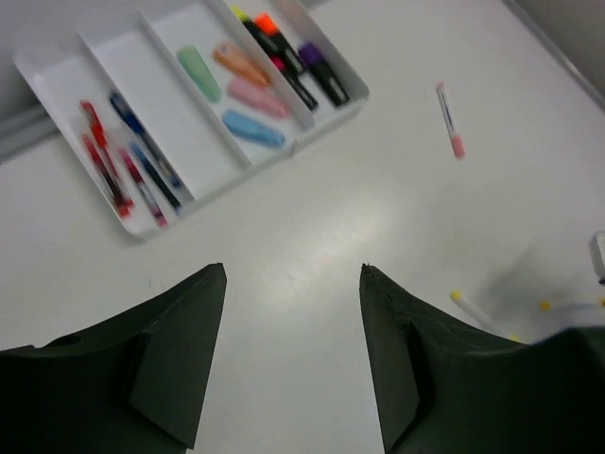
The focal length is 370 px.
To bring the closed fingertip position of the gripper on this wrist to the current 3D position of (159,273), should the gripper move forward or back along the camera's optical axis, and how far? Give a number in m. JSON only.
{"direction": "forward", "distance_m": 0.277}

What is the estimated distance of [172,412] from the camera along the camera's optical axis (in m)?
0.095

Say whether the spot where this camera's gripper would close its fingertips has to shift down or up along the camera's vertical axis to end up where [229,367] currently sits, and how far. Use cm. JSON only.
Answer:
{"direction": "down", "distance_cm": 13.9}

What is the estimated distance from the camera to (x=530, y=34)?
655mm

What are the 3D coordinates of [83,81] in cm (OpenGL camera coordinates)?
(-28.3, 18.5, -46.6)

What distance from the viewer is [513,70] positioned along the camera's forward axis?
2.043 ft

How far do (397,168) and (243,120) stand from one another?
22.3 cm

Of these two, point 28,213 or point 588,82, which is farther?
point 588,82

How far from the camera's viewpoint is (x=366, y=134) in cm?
53.1

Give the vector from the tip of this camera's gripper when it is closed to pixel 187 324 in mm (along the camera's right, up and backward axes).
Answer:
(-28, -10, 42)

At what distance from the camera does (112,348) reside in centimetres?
6.8

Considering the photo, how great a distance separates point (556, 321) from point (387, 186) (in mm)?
302

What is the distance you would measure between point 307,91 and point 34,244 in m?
0.385

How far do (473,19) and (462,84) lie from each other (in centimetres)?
14.3

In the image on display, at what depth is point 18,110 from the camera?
1.556 feet

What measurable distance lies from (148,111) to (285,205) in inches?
8.38

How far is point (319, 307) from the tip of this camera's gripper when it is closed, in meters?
0.315

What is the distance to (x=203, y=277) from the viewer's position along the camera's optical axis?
0.127 m

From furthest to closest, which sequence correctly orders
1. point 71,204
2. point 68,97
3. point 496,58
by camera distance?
point 496,58
point 68,97
point 71,204

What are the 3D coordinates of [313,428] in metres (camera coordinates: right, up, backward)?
(0.008, -0.227, -0.415)

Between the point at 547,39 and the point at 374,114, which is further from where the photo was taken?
the point at 547,39

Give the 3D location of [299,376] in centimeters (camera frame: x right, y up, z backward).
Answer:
(-0.8, -17.3, -42.7)

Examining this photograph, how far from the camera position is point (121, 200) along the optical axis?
432mm

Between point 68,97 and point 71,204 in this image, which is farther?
point 68,97

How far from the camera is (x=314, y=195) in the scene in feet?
1.609

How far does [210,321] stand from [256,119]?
40.8 cm

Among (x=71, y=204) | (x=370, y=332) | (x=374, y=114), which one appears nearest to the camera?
(x=370, y=332)
